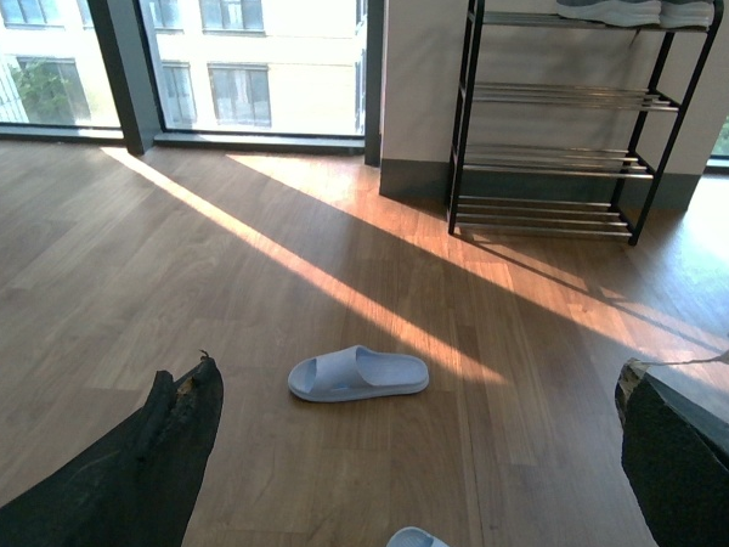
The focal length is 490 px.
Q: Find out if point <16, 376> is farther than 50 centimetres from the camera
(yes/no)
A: Yes
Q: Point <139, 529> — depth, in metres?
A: About 0.072 metres
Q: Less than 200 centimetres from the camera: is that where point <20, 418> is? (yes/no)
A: Yes
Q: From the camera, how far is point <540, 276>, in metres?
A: About 1.035 metres
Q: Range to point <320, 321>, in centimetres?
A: About 89.7 centimetres
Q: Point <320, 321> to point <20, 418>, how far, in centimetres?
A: About 48.0 centimetres
